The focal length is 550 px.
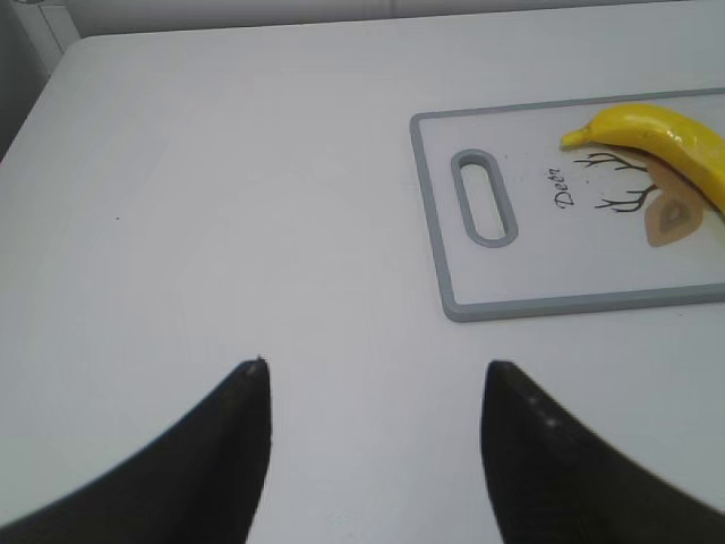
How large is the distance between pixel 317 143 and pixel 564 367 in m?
0.291

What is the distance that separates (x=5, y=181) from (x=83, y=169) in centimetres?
6.9

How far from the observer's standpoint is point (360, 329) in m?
0.386

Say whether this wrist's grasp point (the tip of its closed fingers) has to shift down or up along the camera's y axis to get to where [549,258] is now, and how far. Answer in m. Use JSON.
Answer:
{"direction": "up", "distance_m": 0.030}

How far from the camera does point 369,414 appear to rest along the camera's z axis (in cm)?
34.6

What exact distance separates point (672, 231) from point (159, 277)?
1.269 feet

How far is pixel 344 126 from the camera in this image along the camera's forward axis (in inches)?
20.76

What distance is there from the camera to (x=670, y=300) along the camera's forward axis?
1.259 feet

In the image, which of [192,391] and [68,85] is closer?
[192,391]

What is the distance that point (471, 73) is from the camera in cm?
57.0

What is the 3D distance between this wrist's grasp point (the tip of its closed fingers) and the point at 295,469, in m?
0.231

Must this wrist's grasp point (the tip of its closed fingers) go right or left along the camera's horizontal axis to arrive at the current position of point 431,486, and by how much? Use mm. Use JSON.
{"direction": "right", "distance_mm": 35}

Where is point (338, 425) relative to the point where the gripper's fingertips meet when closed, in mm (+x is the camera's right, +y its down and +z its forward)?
(-19, 72, 223)

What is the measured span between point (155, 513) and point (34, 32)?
2.533 feet

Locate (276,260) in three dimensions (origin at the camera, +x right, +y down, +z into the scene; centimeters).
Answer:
(-6.8, 0.3, 42.8)

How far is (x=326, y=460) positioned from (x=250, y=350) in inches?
3.66

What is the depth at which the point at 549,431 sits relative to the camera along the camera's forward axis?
0.089m

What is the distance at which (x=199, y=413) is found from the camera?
0.092 metres

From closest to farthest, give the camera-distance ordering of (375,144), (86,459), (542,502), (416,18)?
(542,502) < (86,459) < (375,144) < (416,18)

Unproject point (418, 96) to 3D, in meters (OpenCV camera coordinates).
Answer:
(0.052, -0.157, 0.549)

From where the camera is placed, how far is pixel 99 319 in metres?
0.402

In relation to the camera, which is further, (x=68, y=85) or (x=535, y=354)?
(x=68, y=85)

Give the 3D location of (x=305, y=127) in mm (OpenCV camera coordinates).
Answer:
(-57, -123, 530)

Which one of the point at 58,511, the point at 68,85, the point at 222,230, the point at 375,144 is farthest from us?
the point at 68,85

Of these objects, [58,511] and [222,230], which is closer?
[58,511]

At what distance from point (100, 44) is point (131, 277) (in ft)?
1.207

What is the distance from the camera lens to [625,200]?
1.444 feet
